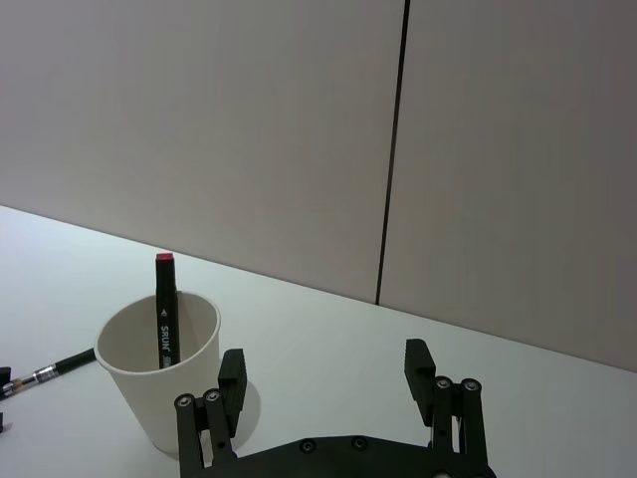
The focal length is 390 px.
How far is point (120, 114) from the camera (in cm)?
49.1
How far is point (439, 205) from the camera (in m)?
0.378
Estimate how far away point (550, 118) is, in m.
0.310
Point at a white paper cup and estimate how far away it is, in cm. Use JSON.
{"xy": [126, 341], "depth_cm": 31.5}
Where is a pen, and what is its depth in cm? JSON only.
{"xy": [164, 261], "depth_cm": 30.8}
